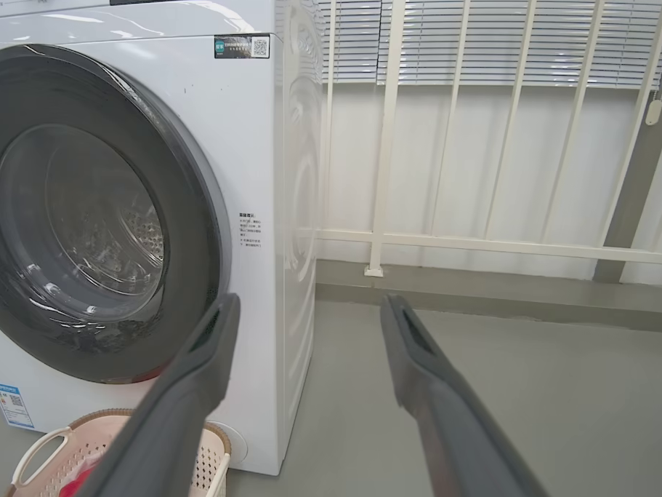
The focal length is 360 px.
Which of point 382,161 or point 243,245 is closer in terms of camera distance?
point 243,245

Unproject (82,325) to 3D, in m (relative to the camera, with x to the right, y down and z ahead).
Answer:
(-0.419, 0.129, 0.552)

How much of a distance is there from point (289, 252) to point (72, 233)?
372 millimetres

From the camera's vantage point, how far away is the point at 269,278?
49.8cm

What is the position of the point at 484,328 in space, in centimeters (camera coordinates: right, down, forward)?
(52.5, 27.9, 126.6)

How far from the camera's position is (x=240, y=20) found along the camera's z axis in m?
0.409

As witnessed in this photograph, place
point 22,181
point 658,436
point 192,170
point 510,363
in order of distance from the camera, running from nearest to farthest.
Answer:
point 192,170
point 22,181
point 658,436
point 510,363

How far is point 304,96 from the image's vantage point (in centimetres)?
59.7

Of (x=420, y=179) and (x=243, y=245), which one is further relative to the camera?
(x=420, y=179)

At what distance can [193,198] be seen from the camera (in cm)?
42.2

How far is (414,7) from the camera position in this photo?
50.41 inches

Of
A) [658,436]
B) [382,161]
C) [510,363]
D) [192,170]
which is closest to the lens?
[192,170]

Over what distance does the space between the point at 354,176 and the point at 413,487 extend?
1107mm

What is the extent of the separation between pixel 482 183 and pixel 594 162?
397 millimetres

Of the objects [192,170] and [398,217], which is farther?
[398,217]

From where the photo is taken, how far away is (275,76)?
16.87 inches

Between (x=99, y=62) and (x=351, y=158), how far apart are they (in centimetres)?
111.7

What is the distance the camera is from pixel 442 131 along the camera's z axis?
4.680 feet

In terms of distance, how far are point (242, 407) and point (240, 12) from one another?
1.833 feet

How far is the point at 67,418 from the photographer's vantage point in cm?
63.1

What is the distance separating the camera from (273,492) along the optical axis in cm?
61.3

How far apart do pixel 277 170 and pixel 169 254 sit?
7.52 inches

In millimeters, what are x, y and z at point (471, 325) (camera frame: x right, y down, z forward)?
(489, 273, 1283)
